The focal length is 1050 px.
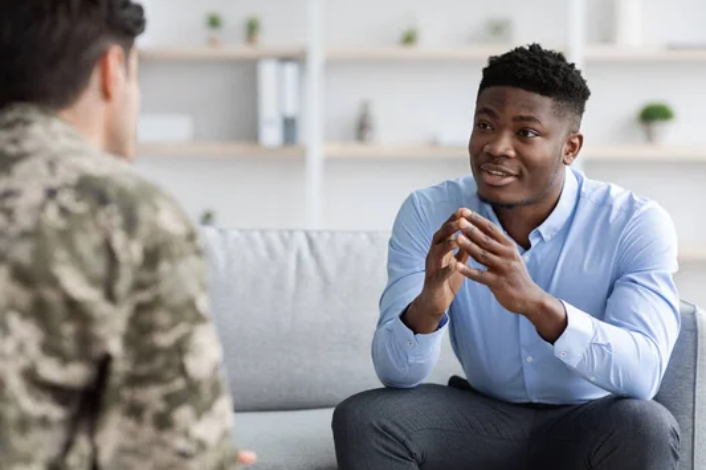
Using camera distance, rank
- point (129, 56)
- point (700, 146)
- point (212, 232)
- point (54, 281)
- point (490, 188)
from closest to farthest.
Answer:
1. point (54, 281)
2. point (129, 56)
3. point (490, 188)
4. point (212, 232)
5. point (700, 146)

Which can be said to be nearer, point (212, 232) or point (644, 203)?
point (644, 203)

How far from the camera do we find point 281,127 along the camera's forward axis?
472 cm

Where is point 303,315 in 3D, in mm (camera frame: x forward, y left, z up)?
(2369, 111, -182)

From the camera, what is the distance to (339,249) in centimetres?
246

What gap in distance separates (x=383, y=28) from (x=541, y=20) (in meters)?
0.74

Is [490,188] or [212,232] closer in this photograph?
[490,188]

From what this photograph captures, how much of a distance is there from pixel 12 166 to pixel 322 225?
3975 mm

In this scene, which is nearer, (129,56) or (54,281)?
(54,281)

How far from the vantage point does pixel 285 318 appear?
2.37 m

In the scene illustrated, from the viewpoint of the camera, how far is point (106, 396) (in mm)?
932

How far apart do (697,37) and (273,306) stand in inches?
130

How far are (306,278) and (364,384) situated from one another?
28 centimetres

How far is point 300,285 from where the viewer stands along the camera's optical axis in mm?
2406

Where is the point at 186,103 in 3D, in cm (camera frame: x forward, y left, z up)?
(502, 80, 63)

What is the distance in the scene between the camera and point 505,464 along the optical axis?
6.34 ft

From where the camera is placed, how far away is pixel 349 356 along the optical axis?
7.70 ft

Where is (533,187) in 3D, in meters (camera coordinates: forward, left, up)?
(2.10, -0.36, 0.10)

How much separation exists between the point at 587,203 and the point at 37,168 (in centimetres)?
142

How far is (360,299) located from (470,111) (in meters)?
2.71

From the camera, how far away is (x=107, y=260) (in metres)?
0.92

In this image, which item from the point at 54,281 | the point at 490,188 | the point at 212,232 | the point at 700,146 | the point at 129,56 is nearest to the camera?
the point at 54,281

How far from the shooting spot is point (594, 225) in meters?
2.10
